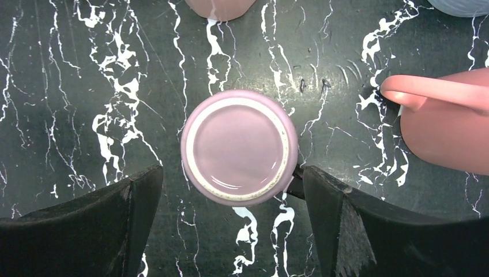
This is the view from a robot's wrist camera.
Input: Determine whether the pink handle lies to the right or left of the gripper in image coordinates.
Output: Right
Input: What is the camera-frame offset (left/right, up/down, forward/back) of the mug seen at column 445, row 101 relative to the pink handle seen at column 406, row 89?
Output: Right: 0.5 inches; down: 0.5 inches; back: 0.7 inches
